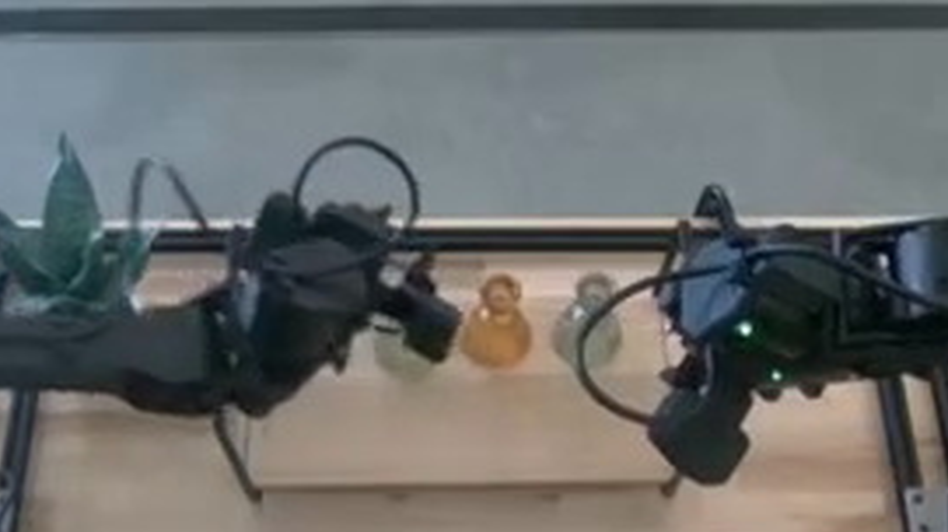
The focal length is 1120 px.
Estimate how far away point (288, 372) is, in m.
0.803
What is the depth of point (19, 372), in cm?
71.6
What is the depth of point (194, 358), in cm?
76.8
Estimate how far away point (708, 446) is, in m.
0.731
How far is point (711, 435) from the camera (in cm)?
73.2
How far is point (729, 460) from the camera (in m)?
0.737
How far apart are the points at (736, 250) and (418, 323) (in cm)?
28.3
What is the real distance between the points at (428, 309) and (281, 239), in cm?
13.4
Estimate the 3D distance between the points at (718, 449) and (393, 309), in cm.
27.6
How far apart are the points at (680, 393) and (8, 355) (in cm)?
43.4
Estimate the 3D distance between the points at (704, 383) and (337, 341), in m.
0.269
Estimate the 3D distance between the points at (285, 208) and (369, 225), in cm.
9.6
